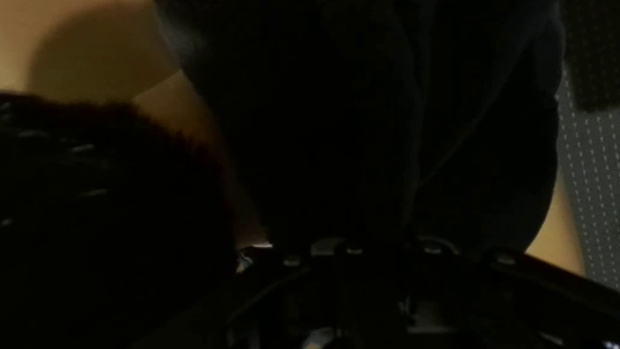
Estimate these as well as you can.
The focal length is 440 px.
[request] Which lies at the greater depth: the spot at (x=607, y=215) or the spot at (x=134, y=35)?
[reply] spot at (x=607, y=215)
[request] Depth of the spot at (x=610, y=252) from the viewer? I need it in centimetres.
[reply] 129.3
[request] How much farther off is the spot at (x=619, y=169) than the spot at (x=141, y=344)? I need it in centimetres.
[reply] 109.6
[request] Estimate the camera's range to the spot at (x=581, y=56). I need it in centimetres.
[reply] 109.4
